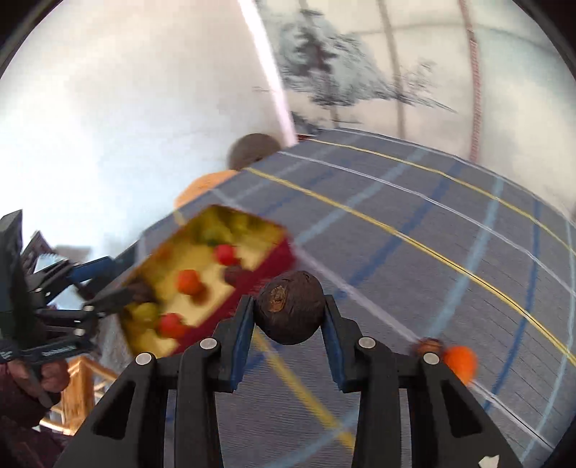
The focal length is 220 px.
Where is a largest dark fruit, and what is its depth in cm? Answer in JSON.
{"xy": [288, 311], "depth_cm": 10.1}
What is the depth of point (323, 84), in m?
1.12
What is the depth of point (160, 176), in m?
1.37
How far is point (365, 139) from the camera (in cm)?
53.1
